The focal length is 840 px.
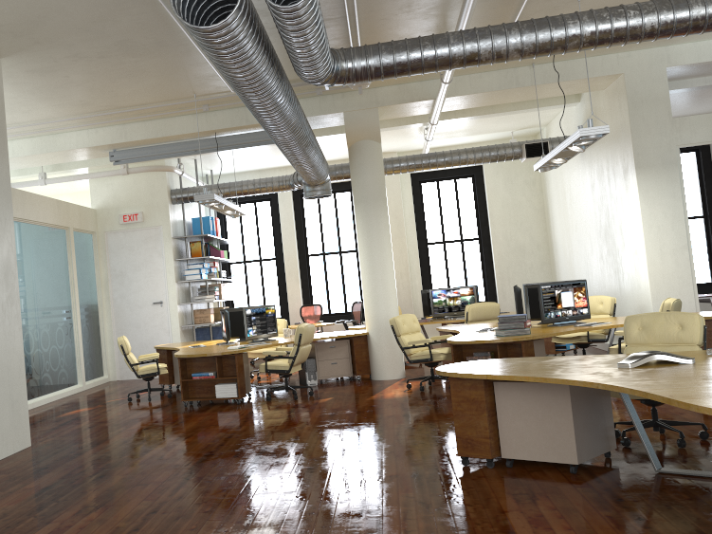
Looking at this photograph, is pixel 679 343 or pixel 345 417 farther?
pixel 345 417

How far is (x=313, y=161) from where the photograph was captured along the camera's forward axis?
12770 mm

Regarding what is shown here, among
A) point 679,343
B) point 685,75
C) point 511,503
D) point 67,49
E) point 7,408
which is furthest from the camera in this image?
point 685,75

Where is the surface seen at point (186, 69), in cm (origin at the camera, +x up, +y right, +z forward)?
(254, -215, 1061)

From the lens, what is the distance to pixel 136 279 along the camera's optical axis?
16.4 metres

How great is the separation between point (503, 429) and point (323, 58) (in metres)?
3.35

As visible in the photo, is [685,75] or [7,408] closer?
[7,408]

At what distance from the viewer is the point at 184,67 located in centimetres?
1051

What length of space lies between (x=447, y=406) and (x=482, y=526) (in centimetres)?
495

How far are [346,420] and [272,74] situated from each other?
3958mm

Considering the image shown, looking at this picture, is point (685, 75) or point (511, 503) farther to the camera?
point (685, 75)

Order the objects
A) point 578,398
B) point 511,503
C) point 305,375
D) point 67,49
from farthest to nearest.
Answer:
point 305,375, point 67,49, point 578,398, point 511,503

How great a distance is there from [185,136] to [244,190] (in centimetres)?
335

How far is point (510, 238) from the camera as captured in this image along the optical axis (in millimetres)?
19885

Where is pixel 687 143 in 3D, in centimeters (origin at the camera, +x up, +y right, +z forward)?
(172, 450, 1295)

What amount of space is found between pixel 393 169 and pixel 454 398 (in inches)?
372

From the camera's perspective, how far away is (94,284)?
1616cm

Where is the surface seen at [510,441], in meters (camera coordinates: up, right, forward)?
(-1.31, 1.12, 6.72)

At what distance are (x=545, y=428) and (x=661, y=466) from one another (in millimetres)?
763

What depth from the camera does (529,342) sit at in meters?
10.1

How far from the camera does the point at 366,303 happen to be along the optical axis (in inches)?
529

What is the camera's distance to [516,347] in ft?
33.8

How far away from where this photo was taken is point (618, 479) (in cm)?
624
